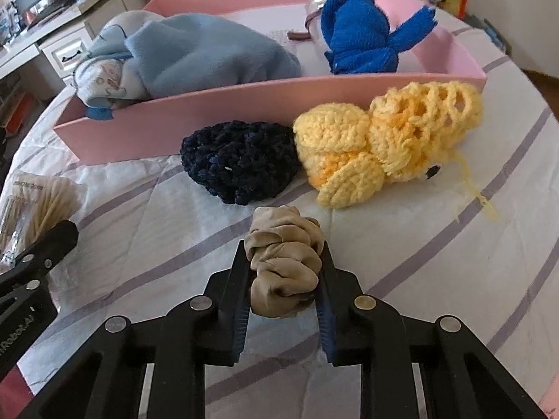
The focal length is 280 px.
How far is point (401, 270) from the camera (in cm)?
11.5
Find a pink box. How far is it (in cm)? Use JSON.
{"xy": [145, 130], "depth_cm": 15.4}
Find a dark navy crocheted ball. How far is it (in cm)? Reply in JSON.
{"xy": [244, 163], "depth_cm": 13.1}
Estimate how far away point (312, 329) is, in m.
0.11
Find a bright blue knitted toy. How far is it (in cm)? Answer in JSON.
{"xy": [358, 37], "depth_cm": 15.4}
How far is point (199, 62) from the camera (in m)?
0.15
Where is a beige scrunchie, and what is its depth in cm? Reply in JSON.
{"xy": [285, 244], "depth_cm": 10.7}
